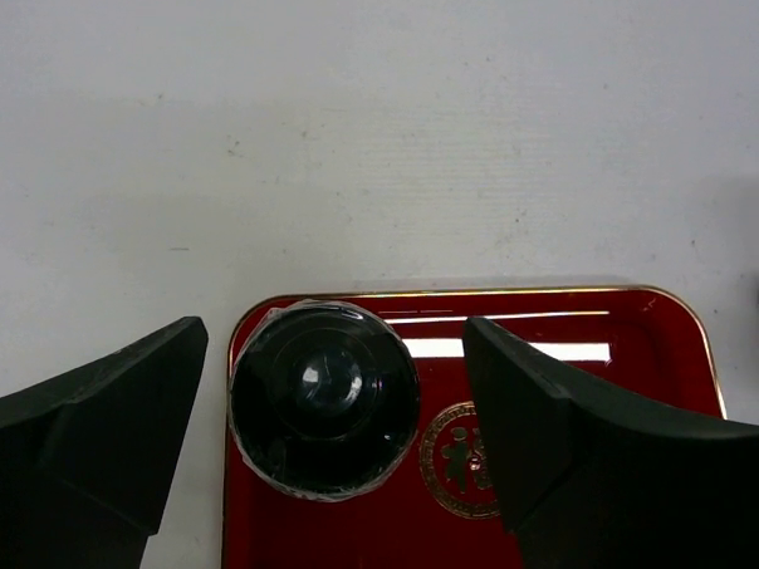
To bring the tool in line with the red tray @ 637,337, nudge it right.
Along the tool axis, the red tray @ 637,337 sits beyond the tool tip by 2 in.
